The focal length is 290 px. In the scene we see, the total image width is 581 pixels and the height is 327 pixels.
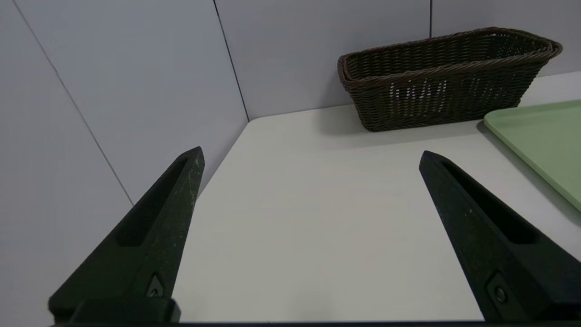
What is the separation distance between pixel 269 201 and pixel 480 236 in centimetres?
31.9

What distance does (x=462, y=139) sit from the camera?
0.423 m

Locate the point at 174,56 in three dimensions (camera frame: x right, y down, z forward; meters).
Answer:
(-0.170, -0.160, 0.428)

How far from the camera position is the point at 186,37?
46.2cm

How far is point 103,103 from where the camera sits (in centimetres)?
30.0

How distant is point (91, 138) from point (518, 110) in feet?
1.860

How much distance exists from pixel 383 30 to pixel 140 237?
602 millimetres

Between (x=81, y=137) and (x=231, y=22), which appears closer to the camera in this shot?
(x=81, y=137)

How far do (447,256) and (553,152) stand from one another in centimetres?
22.2

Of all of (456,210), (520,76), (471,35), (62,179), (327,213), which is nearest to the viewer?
(456,210)

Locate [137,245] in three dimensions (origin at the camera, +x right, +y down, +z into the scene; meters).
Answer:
(-0.040, 0.021, 0.075)

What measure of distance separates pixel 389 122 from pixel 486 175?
0.176 m

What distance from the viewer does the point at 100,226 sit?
0.284 metres

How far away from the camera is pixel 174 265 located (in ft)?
0.287

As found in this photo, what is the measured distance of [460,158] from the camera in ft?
1.260

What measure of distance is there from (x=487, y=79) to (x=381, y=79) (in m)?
0.149

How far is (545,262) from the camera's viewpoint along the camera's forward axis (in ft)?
0.226

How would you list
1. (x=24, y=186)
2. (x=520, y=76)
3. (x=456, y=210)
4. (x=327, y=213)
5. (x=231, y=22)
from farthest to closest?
(x=231, y=22)
(x=520, y=76)
(x=327, y=213)
(x=24, y=186)
(x=456, y=210)

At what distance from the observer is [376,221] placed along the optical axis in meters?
0.317

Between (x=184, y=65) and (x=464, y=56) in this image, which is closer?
(x=184, y=65)

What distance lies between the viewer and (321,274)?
273 mm

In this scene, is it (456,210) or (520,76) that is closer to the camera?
(456,210)

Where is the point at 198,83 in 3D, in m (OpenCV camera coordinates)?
(-0.154, -0.137, 0.489)
